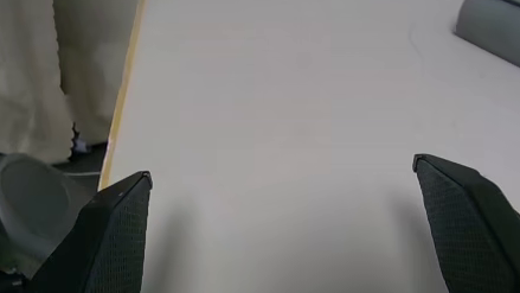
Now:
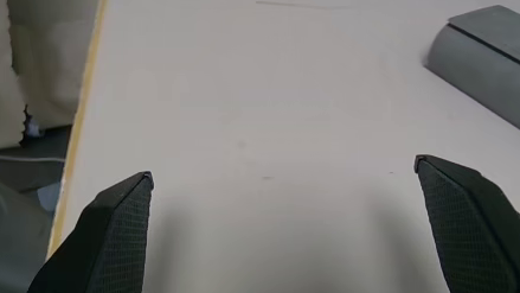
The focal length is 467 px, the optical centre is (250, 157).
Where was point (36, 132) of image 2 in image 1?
[83, 148]
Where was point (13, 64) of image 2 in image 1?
[61, 84]
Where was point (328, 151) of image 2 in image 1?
[369, 104]
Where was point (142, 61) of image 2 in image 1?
[193, 42]
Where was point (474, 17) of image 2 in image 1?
out of view
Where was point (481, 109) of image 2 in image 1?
[515, 65]
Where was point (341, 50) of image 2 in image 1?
[376, 24]
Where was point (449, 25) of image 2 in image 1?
out of view
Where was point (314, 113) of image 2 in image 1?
[354, 75]
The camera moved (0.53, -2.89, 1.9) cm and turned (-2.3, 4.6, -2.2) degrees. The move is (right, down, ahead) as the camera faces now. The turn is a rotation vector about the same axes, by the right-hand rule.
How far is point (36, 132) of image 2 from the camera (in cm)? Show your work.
Match in image 1: (83, 148)
Lens distortion: small
Without the rotation = (83, 148) rotated by (2.3, -4.6, 2.2) degrees = (40, 121)
Shift in y = 121 - 132 = -11 px
Pixels from centre = 121 - 157 = -36 px
Depth = (focal length * move down - pixels from centre * move ahead) / shift = (467 * (-2.89) - (-36) * 1.9) / (-11) = (-1349.63 - (-68.4)) / (-11) = -1281.23 / (-11) = 116.5 cm
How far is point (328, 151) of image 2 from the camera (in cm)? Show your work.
Match in image 1: (369, 104)
Lens distortion: small
Without the rotation = (369, 104) rotated by (2.3, -4.6, 2.2) degrees = (333, 90)
Shift in y = 90 - 151 = -61 px
Pixels from centre = 90 - 157 = -67 px
Depth = (focal length * move down - pixels from centre * move ahead) / shift = (467 * (-2.89) - (-67) * 1.9) / (-61) = (-1349.63 - (-127.3)) / (-61) = -1222.33 / (-61) = 20.0 cm
